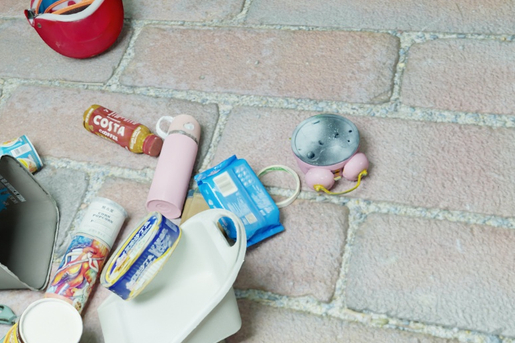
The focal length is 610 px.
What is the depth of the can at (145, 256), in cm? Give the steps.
Edges: (169, 220), (112, 292)
Real size across the view: about 14.6 cm
Size in pixels = sqrt((169 - 112)^2 + (292 - 220)^2) = 92 px
Depth = focal length * real size / size in pixels = 610 * 14.6 / 92 = 96.8 cm
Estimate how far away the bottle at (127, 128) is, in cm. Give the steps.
Edges: (84, 113), (161, 149)
Real size across the view: about 16.7 cm
Size in pixels = sqrt((161 - 84)^2 + (149 - 113)^2) = 85 px
Depth = focal length * real size / size in pixels = 610 * 16.7 / 85 = 119.8 cm
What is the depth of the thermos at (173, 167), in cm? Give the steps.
Edges: (181, 114), (167, 218)
Real size across the view: about 19.2 cm
Size in pixels = sqrt((181 - 167)^2 + (218 - 114)^2) = 105 px
Depth = focal length * real size / size in pixels = 610 * 19.2 / 105 = 111.5 cm
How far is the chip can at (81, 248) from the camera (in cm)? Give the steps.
Edges: (113, 200), (64, 300)
Real size across the view: about 19.0 cm
Size in pixels = sqrt((113 - 64)^2 + (300 - 200)^2) = 111 px
Depth = focal length * real size / size in pixels = 610 * 19.0 / 111 = 104.4 cm
